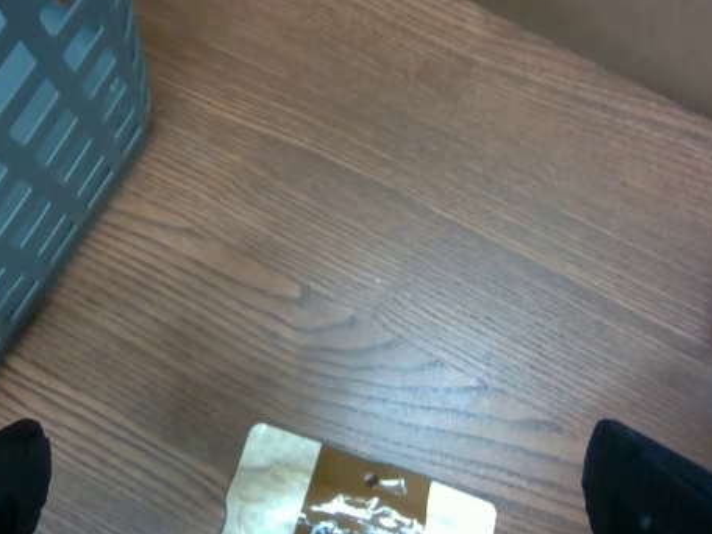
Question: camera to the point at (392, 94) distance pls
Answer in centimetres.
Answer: I'd estimate 36.7 centimetres.

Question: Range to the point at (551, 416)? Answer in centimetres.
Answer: 33.4 centimetres from the camera.

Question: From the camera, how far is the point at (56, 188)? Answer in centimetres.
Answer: Estimated at 23.7 centimetres.

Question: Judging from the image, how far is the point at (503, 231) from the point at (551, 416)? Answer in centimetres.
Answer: Roughly 12.3 centimetres.

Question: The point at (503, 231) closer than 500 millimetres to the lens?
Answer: yes

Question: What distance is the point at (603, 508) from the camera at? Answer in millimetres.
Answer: Somewhere near 94 millimetres.

